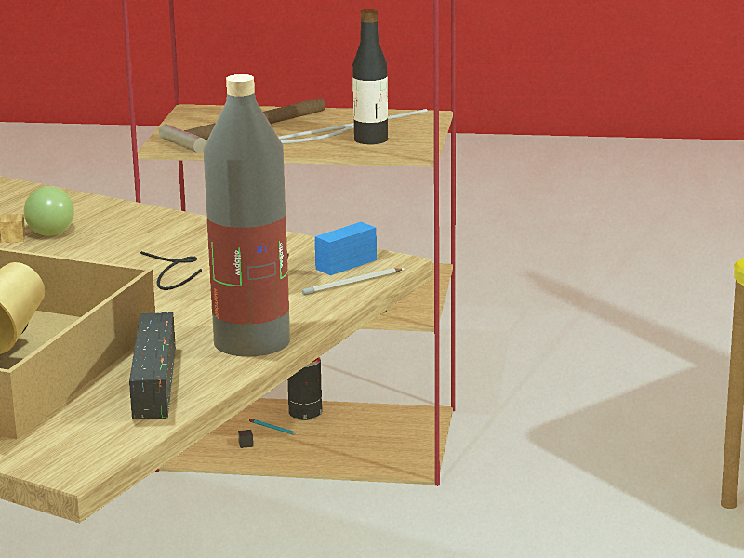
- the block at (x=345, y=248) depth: 2.20 m
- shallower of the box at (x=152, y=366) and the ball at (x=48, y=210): The box
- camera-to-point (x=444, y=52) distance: 5.14 m
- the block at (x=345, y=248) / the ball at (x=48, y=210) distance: 0.41 m
